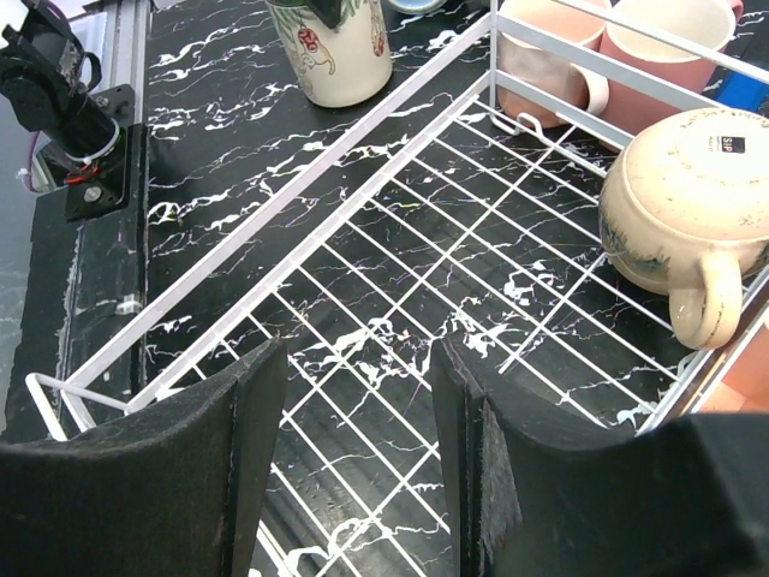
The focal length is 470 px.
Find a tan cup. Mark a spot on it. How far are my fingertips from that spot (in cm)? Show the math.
Where the fingertips would meet: pixel (359, 346), depth: about 14.9 cm
Tan cup: pixel (685, 195), depth: about 24.1 cm
Ahead = object depth - fingertip depth = 24.1 - 14.9 = 9.2 cm
Right of the fingertips: about 16.3 cm
Down from the fingertips: about -6.7 cm
Straight-line distance = sqrt(ahead^2 + right^2 + down^2) = sqrt(9.2^2 + 16.3^2 + (-6.7)^2) = 19.9 cm
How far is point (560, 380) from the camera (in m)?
0.334
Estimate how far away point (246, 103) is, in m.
0.533
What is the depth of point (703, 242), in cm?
24.2
